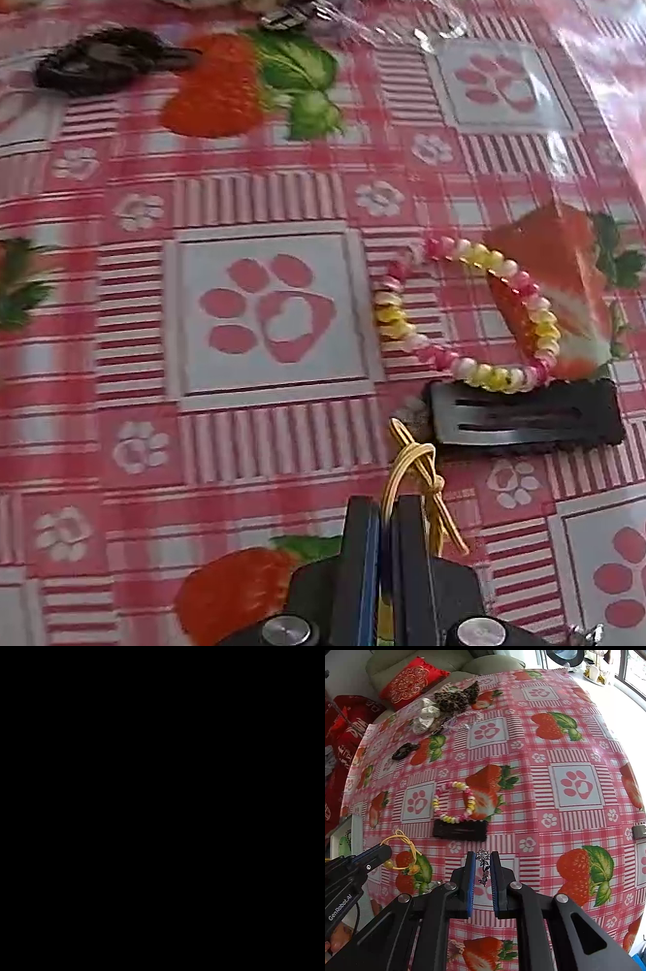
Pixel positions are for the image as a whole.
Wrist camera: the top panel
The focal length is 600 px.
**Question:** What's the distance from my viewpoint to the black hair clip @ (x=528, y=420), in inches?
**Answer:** 8.4 inches, roughly.

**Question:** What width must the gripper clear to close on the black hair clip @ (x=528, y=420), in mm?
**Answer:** Just about 22 millimeters.

